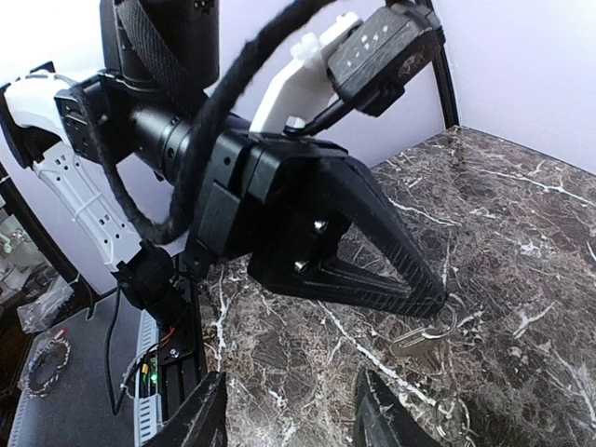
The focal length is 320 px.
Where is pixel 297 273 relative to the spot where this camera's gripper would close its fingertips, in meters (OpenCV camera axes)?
(0.003, -0.031, 0.046)

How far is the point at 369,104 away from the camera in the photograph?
0.127 m

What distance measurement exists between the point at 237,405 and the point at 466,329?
279 mm

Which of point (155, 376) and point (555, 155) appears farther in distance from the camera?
point (555, 155)

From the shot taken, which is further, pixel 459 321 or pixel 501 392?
pixel 459 321

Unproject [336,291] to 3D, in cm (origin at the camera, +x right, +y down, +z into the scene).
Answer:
(2.1, 3.0, 13.8)

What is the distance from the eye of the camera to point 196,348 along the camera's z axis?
0.431 m

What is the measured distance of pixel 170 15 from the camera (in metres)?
0.116

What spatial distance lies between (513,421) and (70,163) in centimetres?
58.7

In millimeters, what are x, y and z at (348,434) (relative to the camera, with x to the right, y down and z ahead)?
(59, 208, 266)

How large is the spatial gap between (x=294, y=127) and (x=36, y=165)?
0.378 metres

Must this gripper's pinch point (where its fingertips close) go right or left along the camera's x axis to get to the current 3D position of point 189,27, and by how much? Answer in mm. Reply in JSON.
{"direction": "left", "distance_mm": 47}

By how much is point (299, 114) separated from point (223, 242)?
67 mm

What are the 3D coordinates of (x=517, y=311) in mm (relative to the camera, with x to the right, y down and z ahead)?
(260, 99, 291)

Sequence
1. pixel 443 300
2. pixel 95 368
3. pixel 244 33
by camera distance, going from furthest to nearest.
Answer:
1. pixel 244 33
2. pixel 95 368
3. pixel 443 300

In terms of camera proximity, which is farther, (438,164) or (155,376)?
(438,164)

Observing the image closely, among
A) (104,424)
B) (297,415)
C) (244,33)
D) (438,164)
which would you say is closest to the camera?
(297,415)

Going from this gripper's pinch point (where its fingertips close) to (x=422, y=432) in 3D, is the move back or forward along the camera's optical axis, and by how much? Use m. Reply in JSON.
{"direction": "back", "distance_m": 0.036}

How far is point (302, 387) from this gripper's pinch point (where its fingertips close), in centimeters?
27.3

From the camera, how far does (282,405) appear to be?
12.57 inches

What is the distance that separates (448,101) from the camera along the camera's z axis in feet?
2.315

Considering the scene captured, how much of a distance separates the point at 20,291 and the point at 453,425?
133.1 cm

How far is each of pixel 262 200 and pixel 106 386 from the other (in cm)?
50.4

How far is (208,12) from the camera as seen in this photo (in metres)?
0.127

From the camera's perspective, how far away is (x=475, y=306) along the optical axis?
1.060ft

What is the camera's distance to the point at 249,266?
0.147m

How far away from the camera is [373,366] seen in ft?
1.051
